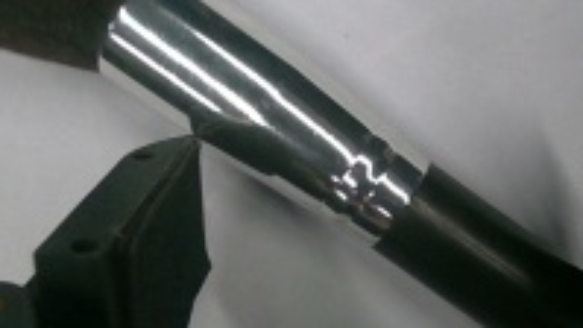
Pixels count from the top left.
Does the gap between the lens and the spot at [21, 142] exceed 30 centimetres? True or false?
false
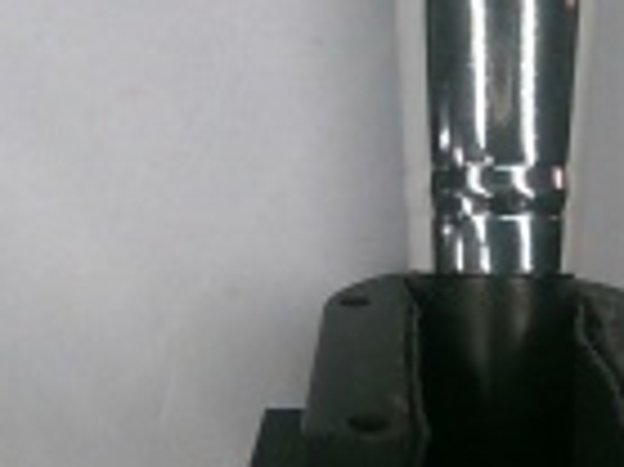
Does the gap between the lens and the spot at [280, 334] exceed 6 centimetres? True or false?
true
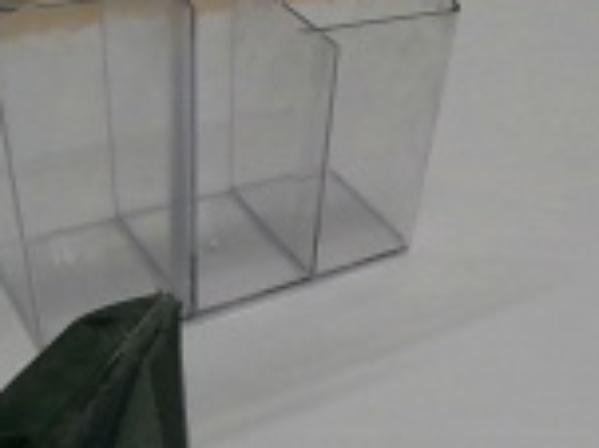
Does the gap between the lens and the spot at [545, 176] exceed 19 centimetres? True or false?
true
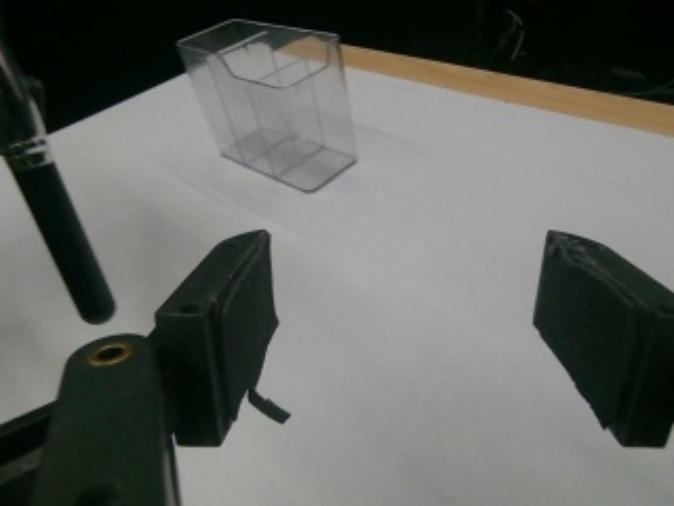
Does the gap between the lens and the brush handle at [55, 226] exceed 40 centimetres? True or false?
false
